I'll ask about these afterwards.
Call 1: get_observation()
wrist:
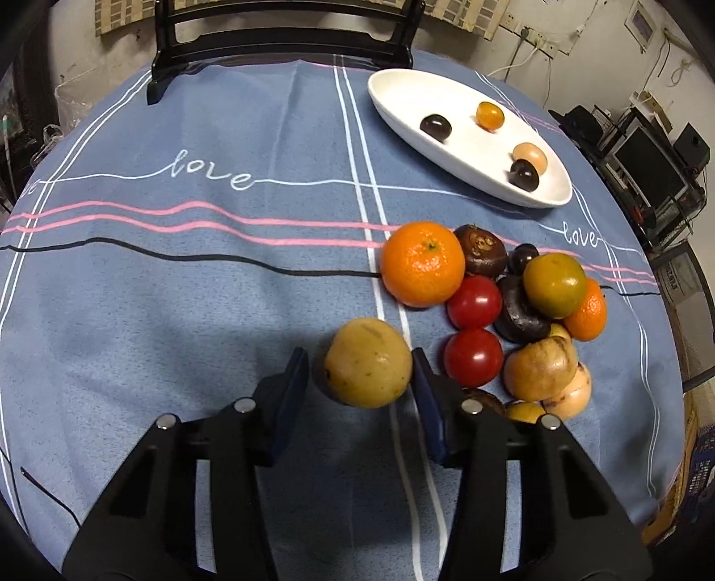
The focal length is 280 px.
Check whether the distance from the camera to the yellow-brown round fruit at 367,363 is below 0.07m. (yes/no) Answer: No.
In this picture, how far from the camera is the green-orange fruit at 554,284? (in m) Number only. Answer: 0.121
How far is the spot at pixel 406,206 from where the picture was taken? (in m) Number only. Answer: 0.187
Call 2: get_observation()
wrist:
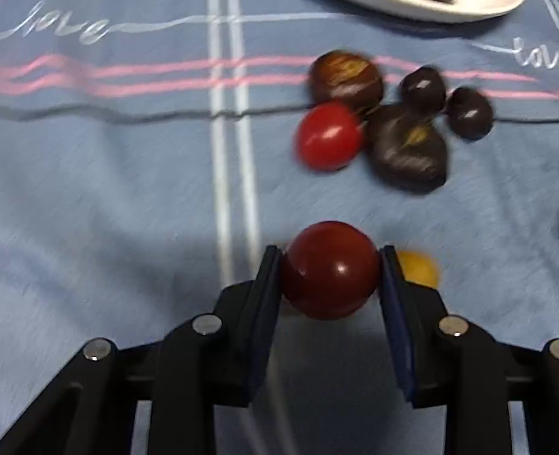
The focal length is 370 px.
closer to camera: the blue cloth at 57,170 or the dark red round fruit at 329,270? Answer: dark red round fruit
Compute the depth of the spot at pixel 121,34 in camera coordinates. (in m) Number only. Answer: 0.195
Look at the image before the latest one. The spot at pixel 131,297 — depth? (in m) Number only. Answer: 0.109
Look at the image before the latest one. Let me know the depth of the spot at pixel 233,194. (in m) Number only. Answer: 0.160
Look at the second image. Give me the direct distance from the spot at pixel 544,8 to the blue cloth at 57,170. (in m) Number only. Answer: 0.408
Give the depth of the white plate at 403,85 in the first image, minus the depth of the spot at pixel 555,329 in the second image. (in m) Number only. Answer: 0.113
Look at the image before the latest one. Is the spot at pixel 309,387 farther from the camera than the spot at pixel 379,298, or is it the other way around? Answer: spot at pixel 379,298
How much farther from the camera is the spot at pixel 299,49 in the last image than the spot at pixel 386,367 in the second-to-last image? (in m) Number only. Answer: 0.100
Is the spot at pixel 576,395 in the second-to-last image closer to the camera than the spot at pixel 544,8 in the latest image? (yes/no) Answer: Yes.
